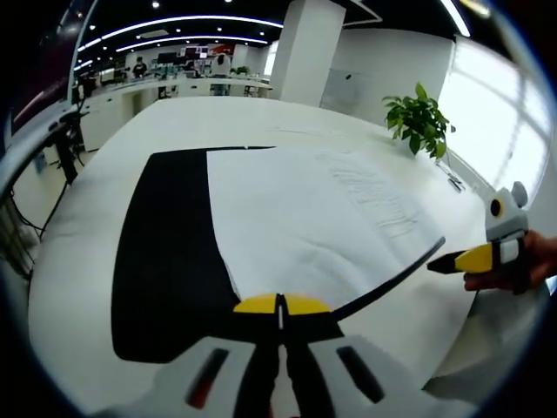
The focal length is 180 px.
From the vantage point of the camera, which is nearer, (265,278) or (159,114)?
(265,278)

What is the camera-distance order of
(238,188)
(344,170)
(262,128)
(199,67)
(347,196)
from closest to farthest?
(238,188), (347,196), (344,170), (262,128), (199,67)

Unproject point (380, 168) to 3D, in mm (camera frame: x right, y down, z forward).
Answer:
(264, -106, 425)

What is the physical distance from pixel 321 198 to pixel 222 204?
0.13m

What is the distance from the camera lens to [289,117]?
624mm

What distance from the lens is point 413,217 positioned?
258 millimetres

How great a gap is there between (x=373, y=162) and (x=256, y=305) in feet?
1.57

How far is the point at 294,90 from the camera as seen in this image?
7.957 ft

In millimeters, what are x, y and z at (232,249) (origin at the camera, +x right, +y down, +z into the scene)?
(-45, 38, 164)

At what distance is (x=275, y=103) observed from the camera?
83.3 centimetres

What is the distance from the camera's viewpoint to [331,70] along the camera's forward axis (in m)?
2.79

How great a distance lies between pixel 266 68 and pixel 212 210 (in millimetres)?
7475

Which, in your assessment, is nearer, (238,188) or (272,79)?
(238,188)

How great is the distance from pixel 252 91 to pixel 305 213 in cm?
541.6

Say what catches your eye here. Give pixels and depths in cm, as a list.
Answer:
- black cover [166,262]: 13.8 cm

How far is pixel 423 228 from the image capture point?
240 millimetres

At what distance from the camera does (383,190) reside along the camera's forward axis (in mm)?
306

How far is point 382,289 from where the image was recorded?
0.523 ft
